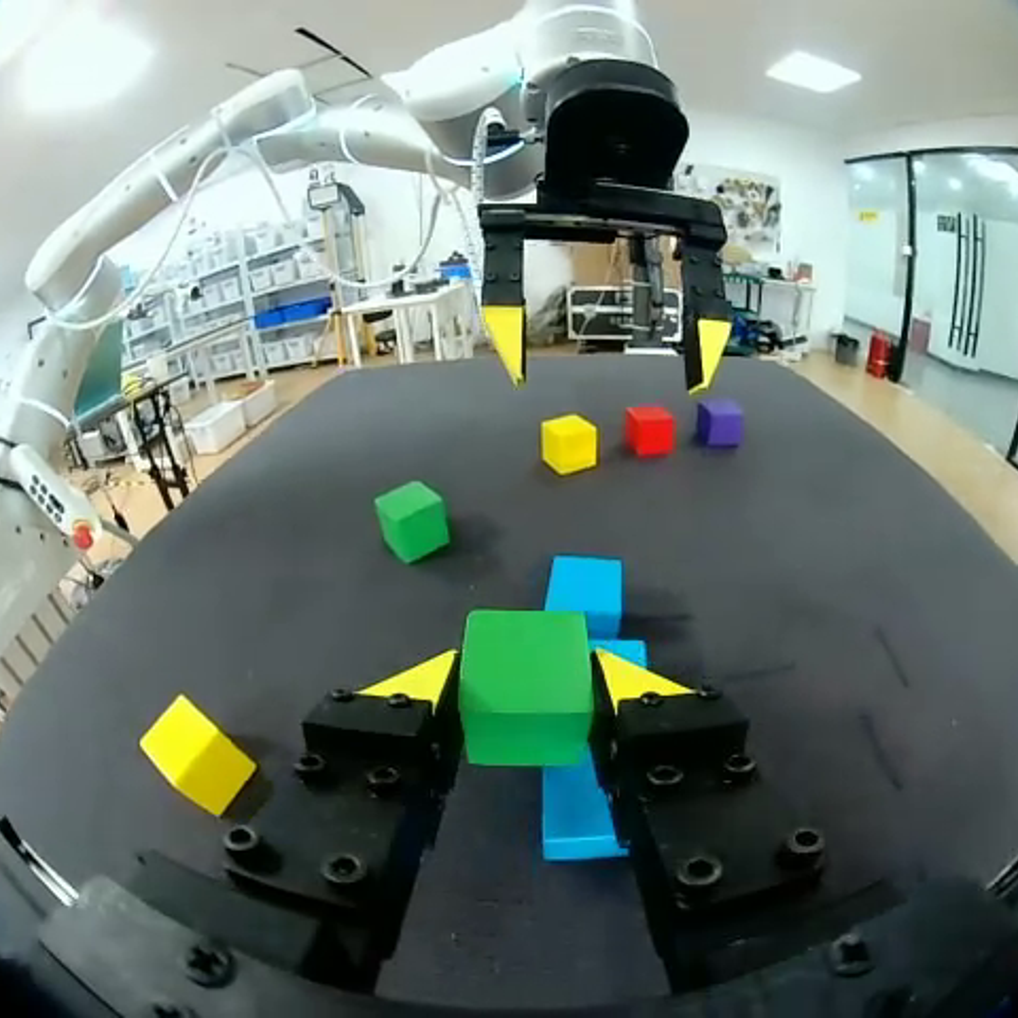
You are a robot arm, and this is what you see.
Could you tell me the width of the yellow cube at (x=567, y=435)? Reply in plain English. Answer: The yellow cube at (x=567, y=435) is roughly 0.040 m across.
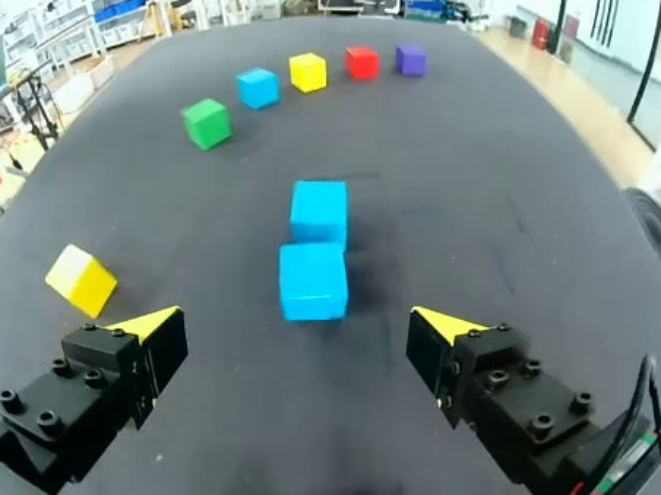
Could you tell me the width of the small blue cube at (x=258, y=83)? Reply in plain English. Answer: The small blue cube at (x=258, y=83) is roughly 0.038 m across.
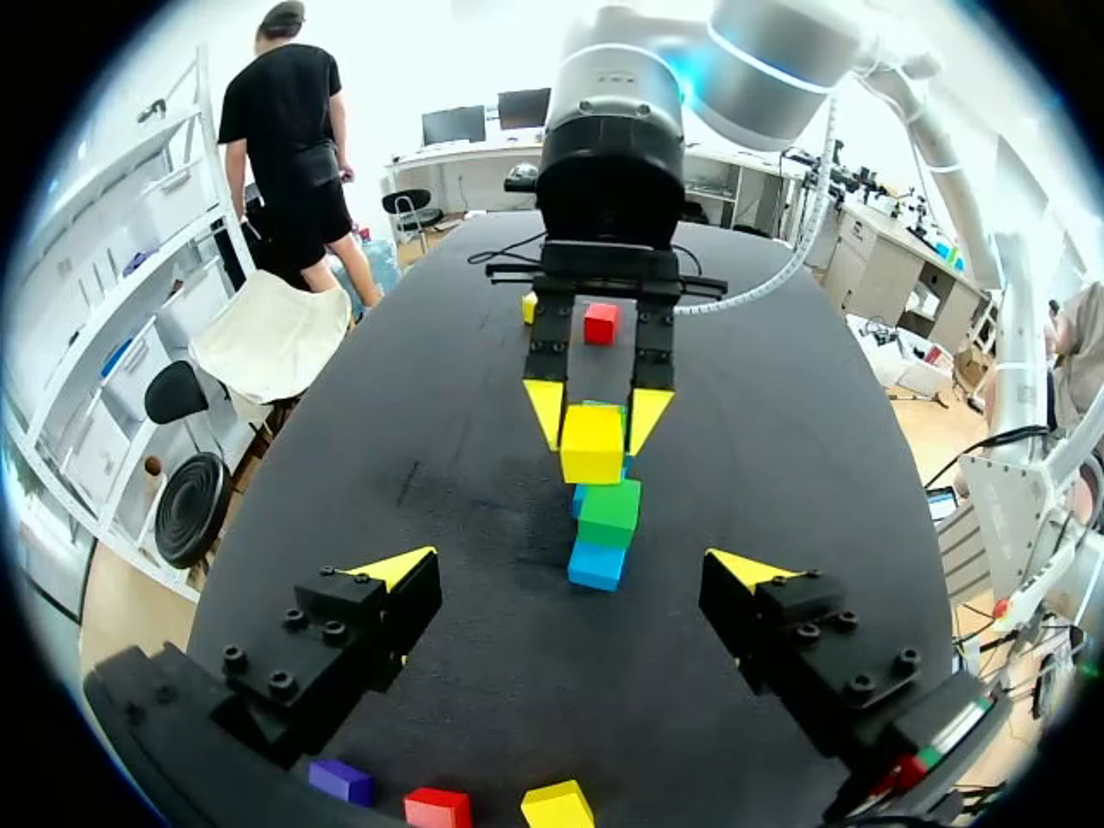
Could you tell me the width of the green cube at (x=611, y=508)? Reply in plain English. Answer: The green cube at (x=611, y=508) is roughly 0.030 m across.
